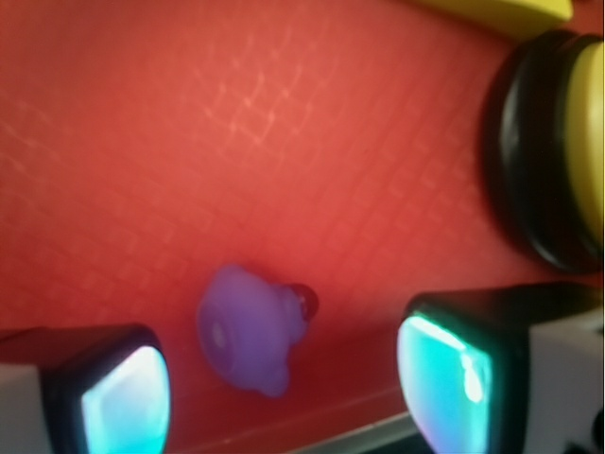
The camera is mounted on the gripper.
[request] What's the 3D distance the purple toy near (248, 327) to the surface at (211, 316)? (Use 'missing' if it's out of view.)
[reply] 11 millimetres
